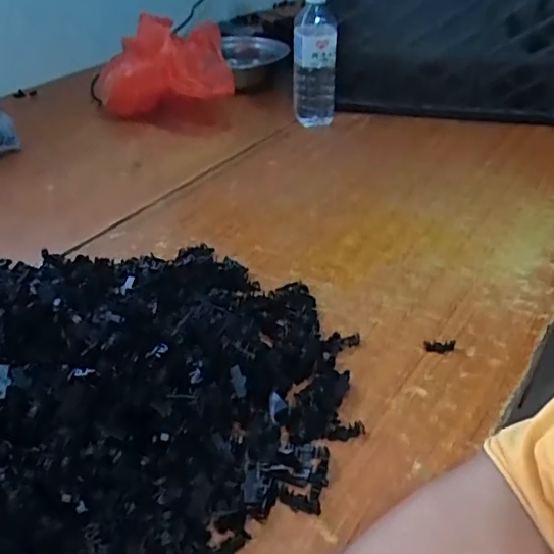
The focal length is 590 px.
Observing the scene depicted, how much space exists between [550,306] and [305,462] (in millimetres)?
325

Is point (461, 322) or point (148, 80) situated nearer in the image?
point (461, 322)

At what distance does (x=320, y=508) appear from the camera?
0.433 metres

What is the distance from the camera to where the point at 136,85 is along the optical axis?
3.045ft

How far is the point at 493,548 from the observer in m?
0.312

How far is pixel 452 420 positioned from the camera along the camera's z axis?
49.4cm

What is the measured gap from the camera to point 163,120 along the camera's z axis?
99.5 cm

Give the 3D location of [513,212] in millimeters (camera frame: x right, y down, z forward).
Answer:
(316, -86, 773)

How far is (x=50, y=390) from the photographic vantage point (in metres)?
0.447

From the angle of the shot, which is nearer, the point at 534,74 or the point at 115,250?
the point at 115,250

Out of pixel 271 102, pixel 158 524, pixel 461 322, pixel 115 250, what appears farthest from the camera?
pixel 271 102

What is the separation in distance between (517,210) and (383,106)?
1.170 ft

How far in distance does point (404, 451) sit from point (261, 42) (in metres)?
1.000

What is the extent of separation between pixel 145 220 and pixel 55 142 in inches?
11.99

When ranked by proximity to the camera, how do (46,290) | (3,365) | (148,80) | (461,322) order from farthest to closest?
(148,80)
(461,322)
(46,290)
(3,365)

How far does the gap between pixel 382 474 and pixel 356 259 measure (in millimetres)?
280

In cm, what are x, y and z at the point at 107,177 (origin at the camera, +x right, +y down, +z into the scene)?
(-24.5, -14.6, 85.7)

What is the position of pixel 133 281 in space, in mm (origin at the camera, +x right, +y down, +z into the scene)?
(-138, 4, 571)

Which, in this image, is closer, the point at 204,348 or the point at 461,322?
the point at 204,348

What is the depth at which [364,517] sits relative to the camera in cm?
42.9

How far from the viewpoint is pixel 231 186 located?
0.796 m

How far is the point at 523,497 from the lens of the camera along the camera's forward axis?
1.020 ft

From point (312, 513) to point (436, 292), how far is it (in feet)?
0.965
